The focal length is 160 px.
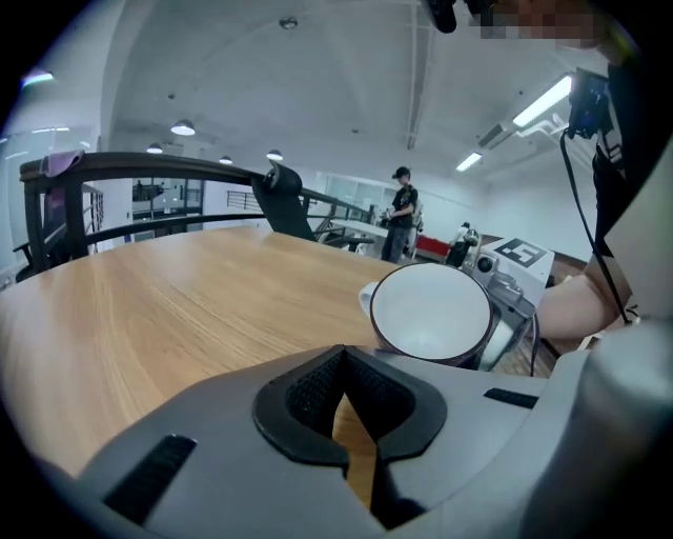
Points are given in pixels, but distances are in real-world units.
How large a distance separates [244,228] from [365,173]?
498.7cm

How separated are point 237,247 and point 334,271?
28.4 centimetres

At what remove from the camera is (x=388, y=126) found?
10.720 ft

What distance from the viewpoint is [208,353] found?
0.12 m

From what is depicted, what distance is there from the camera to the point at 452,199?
4.22m

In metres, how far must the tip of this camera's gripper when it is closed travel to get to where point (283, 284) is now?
0.21

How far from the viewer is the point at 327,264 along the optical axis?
0.43 metres

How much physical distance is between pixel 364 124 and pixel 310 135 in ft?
5.29

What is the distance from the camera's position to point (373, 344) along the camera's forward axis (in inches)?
7.60

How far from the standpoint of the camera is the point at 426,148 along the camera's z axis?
3.81 metres

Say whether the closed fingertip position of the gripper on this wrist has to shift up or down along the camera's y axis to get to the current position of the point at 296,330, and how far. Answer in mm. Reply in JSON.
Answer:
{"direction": "down", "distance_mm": 24}

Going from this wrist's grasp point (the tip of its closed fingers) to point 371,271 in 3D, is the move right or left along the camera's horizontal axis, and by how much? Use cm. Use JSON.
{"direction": "right", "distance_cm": 8.5}

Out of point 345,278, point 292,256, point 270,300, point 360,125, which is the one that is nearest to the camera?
point 270,300

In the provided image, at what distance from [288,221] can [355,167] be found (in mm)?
4697

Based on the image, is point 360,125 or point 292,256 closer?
point 292,256

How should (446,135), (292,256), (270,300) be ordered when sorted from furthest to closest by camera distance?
(446,135), (292,256), (270,300)

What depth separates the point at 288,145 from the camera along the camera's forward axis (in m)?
4.06

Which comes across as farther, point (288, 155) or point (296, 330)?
point (288, 155)

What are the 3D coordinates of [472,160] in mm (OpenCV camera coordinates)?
(3075, -2511, 2602)

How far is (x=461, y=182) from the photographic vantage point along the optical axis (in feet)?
13.04

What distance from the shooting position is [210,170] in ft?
1.59

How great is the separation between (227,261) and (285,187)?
0.64 meters

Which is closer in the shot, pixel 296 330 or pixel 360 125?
pixel 296 330

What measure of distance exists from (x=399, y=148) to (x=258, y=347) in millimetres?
5761

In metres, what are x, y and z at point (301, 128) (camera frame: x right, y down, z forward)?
(-1.149, -4.154, 3.746)

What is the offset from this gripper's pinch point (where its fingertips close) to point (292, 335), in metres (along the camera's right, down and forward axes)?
(-0.065, 0.028, 0.070)

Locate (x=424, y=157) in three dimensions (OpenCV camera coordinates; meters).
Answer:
(2.638, -3.489, 4.029)
